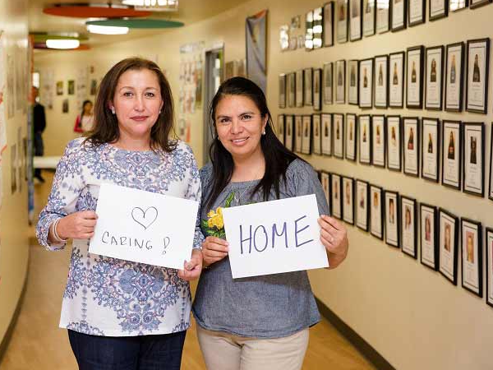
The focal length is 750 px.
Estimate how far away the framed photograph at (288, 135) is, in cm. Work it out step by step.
Edges: (290, 114), (288, 149)
Real span: about 32.8 cm
Apparent span = sqrt((290 - 288)^2 + (149 - 114)^2) = 35 px
Depth = focal length * real span / apparent span = 750 * 32.8 / 35 = 702.9 cm
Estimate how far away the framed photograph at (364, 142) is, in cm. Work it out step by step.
Edges: (364, 114), (364, 164)
Real span: about 32.9 cm
Apparent span = 164 - 114 = 50 px
Depth = focal length * real span / apparent span = 750 * 32.9 / 50 = 493.5 cm
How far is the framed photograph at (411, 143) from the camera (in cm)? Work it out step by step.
Edges: (411, 117), (411, 175)
Real span: about 32.3 cm
Apparent span = 175 - 117 = 58 px
Depth = focal length * real span / apparent span = 750 * 32.3 / 58 = 417.7 cm
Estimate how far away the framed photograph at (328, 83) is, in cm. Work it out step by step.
Edges: (327, 63), (327, 104)
Real span: about 32.1 cm
Apparent span = 104 - 63 = 41 px
Depth = focal length * real span / apparent span = 750 * 32.1 / 41 = 587.2 cm
